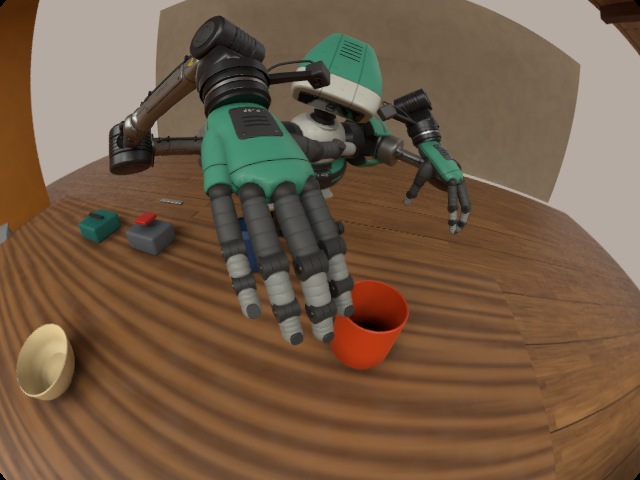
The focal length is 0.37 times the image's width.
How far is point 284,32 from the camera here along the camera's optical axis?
3.87 meters

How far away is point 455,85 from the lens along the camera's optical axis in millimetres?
3838

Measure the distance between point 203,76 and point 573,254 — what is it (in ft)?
14.82

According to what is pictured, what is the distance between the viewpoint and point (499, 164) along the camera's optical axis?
4.48 m

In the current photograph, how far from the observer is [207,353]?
294 mm

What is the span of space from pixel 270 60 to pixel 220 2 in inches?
95.85

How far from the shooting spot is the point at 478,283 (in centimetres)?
47.6

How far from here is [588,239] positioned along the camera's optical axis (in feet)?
9.42

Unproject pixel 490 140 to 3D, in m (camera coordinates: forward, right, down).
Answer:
(4.255, 4.005, -2.337)

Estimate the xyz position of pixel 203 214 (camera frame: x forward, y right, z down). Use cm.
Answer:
(206.7, -110.4, -24.2)

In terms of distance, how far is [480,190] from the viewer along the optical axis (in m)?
3.83

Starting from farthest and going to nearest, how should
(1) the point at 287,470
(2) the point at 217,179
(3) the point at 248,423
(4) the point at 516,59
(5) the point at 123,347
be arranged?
1. (4) the point at 516,59
2. (5) the point at 123,347
3. (3) the point at 248,423
4. (1) the point at 287,470
5. (2) the point at 217,179

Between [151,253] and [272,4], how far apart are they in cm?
624.4

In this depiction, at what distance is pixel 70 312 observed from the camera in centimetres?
27.1

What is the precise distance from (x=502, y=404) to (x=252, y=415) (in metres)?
0.37

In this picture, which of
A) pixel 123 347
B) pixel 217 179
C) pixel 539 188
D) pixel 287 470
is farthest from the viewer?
pixel 539 188

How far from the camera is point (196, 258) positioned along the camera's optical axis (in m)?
0.47

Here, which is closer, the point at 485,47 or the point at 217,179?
the point at 217,179

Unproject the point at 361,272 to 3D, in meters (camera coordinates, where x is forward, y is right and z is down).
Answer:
(0.484, 0.086, 0.067)

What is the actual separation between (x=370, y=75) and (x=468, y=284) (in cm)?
55.0

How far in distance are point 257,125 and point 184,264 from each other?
0.40 m

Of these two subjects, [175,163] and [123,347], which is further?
[175,163]

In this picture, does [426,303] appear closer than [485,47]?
Yes
